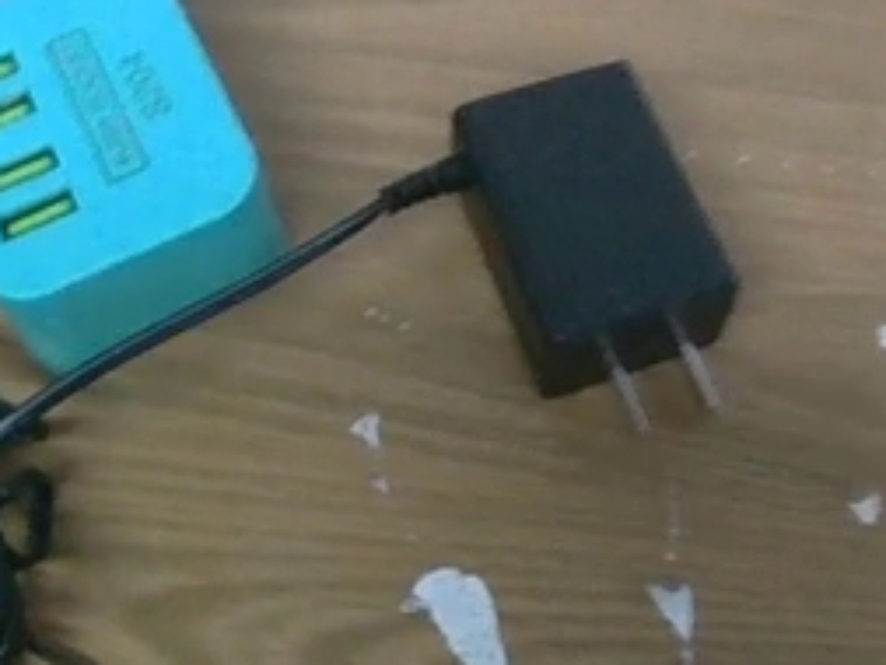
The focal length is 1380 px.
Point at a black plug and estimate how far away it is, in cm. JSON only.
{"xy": [611, 267], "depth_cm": 22.5}
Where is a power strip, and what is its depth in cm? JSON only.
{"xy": [103, 183], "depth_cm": 22.7}
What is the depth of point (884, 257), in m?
0.256
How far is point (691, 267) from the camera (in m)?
0.226
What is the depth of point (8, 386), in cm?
24.1
